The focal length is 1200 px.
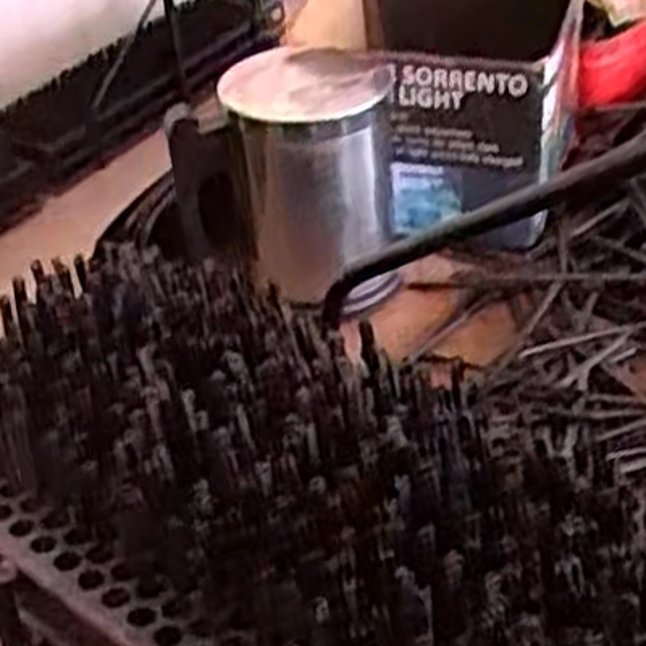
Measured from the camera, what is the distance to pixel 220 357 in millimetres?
375

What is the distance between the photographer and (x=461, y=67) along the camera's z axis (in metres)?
0.575

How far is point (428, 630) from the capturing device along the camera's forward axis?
28.2 centimetres

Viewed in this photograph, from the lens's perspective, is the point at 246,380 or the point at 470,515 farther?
the point at 246,380

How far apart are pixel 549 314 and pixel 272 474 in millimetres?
270

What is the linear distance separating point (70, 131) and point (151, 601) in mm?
1527

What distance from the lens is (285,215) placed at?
574 millimetres

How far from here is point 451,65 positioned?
1.893 feet

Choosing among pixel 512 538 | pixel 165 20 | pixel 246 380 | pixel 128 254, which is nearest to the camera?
pixel 512 538

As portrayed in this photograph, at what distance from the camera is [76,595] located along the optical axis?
0.352 meters

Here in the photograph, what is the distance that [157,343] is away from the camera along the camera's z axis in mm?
397

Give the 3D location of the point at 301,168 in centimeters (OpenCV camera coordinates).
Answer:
(-1.0, -7.0, 55.2)

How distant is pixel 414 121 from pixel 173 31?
1512mm

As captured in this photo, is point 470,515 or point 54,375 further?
point 54,375

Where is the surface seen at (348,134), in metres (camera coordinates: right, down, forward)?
(0.011, -0.085, 0.546)

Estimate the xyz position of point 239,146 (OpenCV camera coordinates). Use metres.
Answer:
(-0.039, -0.084, 0.572)

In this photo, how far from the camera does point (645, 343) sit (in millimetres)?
549

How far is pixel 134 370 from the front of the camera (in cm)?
38.1

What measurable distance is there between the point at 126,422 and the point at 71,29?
1.730 metres

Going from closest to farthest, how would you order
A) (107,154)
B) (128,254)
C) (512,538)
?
(512,538) → (128,254) → (107,154)

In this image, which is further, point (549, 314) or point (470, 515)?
point (549, 314)

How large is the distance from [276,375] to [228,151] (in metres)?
0.238

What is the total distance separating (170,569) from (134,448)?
37 millimetres
